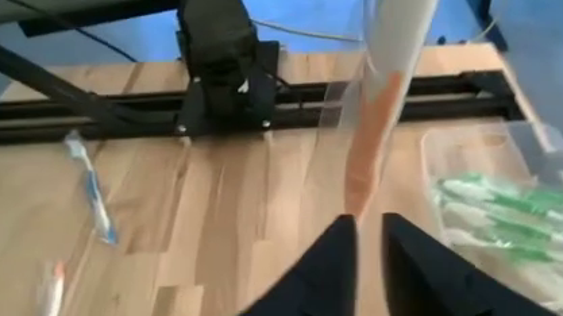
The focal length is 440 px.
- What is the direct line distance between the point at (511, 247) and the point at (10, 54)? Answer in mm. Digits only.
= 579
- Measure how far the point at (16, 177) and the point at (540, 37) are from each other. Answer in mm. Digits only.
= 2530
- Estimate the camera's range to the point at (540, 100). Answer in mm. Digits only.
= 1869
- Determine whether the point at (267, 65) is located at a distance greater than 500 millimeters from the camera. Reply YES or NO.
= YES
- So how far away from us is the point at (10, 54) in this picture? Answer in mm. Digits only.
= 539
- Does the point at (16, 177) appear closer to the camera than the point at (540, 37) in this picture? Reply YES or NO.
= YES
- does the point at (511, 247) exceed 470 millimeters in distance from the camera
Reply YES or NO.
= NO
